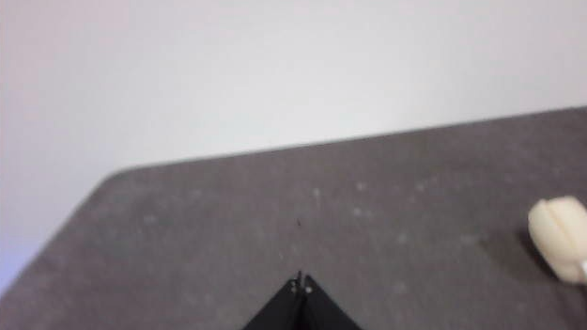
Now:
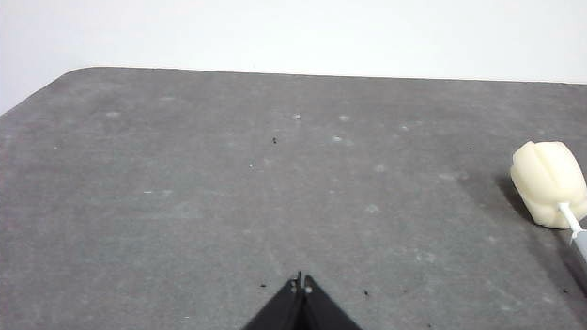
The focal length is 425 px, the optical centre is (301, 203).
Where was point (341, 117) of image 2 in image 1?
[358, 186]
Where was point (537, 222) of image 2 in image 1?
[562, 281]
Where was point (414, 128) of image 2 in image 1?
[430, 187]
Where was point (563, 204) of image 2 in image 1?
[583, 263]
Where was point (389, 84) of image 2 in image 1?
[399, 139]
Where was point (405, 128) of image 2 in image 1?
[421, 188]
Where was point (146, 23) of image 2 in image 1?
[169, 124]
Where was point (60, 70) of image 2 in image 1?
[97, 176]
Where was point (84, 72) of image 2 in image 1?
[119, 176]
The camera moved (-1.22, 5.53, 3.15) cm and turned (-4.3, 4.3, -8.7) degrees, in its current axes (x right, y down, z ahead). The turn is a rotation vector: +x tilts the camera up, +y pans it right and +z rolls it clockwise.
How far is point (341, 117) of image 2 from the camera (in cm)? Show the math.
Match in image 1: (358, 186)
Lens distortion: small
Corrected for the turn = (358, 186) rotated by (4.3, -4.3, 8.7) degrees = (330, 161)
Parallax in y = 161 - 117 = 44 px
Pixels from centre = 161 - 203 = -42 px
Depth = (focal length * move down - pixels from centre * move ahead) / parallax = (425 * 5.53 - (-42) * 3.15) / 44 = (2350.25 - (-132.3)) / 44 = 2482.55 / 44 = 56.4 cm
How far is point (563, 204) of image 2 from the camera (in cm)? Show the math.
Match in image 1: (583, 263)
Lens distortion: small
Corrected for the turn = (583, 263) rotated by (4.3, -4.3, 8.7) degrees = (527, 266)
Parallax in y = 266 - 204 = 62 px
Pixels from centre = 266 - 203 = 63 px
Depth = (focal length * move down - pixels from centre * move ahead) / parallax = (425 * 5.53 - 63 * 3.15) / 62 = (2350.25 - 198.45) / 62 = 2151.8 / 62 = 34.7 cm
